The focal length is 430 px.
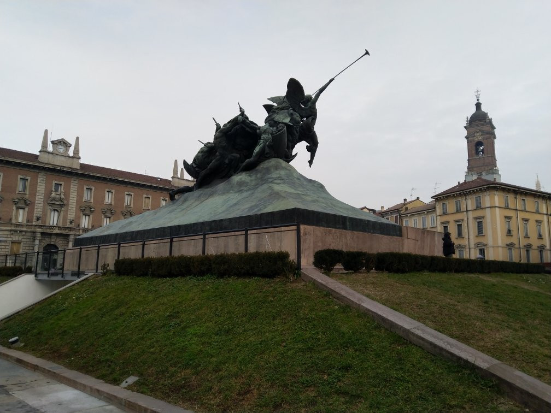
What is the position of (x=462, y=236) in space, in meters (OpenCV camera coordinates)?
(20.00, 3.19, 46.38)

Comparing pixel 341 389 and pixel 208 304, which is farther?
pixel 208 304

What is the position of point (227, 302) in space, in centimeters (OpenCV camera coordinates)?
(-86, 174, 780)

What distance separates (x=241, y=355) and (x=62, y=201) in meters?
48.1

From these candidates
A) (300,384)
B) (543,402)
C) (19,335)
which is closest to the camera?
(543,402)

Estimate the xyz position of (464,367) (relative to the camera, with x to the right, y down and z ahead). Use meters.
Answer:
(2.09, 1.78, 4.79)

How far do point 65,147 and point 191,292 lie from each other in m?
46.9

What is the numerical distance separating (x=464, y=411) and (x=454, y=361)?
2.90 ft

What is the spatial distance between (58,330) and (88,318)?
2.57 feet

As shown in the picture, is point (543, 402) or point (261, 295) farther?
point (261, 295)

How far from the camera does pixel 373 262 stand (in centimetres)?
998

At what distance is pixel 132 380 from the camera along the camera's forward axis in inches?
242

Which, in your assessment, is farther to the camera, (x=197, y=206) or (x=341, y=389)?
(x=197, y=206)

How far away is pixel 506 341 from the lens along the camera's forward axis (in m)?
5.86

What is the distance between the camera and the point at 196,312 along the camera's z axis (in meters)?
7.77

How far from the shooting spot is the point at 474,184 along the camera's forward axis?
151 feet

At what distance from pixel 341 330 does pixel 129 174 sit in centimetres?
5405

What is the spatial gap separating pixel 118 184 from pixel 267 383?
5199 centimetres

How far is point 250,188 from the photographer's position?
1448cm

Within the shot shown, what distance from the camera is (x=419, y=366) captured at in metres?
4.87

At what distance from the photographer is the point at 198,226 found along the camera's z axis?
1241cm

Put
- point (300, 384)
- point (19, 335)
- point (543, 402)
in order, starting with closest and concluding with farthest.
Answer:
point (543, 402), point (300, 384), point (19, 335)

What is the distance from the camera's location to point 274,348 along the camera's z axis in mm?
5758
